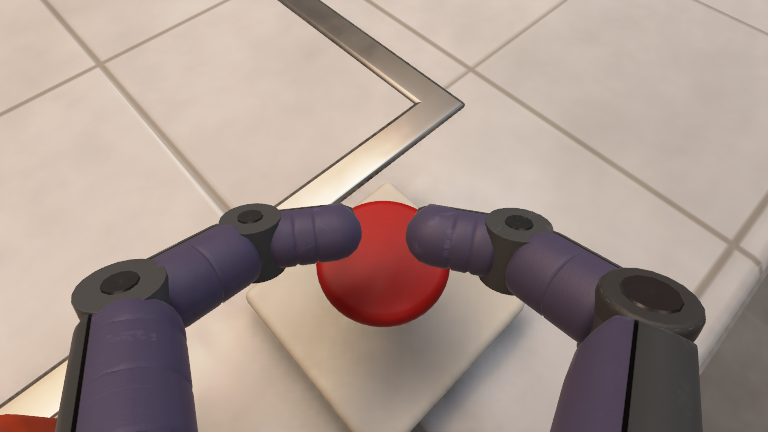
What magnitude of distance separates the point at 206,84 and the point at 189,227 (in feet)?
0.35

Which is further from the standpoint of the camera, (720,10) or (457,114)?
(720,10)

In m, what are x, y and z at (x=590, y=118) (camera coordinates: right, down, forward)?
(0.129, -0.061, 0.261)

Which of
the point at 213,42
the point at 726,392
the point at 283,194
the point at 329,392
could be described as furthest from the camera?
the point at 726,392

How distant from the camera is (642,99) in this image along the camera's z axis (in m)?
0.27

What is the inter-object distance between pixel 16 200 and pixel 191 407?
9.58 inches

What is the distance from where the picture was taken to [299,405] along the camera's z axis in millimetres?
183

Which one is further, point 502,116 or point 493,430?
point 502,116

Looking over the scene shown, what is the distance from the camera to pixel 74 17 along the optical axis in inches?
12.36

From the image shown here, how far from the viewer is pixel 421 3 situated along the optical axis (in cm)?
31.9

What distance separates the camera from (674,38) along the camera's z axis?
29.7 centimetres

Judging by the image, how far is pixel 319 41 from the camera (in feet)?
0.98

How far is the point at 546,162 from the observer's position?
0.24 metres

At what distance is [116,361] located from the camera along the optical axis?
6.9cm

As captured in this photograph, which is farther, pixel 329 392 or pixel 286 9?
pixel 286 9

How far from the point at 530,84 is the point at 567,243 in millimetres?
206

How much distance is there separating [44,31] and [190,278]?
331 millimetres

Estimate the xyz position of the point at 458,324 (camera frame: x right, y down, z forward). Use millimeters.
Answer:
(32, 47, 181)

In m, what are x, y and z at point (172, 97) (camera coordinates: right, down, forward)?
(-0.138, -0.077, 0.273)

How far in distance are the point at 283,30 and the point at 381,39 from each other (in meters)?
0.07

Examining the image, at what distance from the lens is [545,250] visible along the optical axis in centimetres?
9.9

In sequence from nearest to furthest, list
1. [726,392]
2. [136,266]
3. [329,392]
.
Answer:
[136,266] < [329,392] < [726,392]

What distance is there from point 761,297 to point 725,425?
381 mm
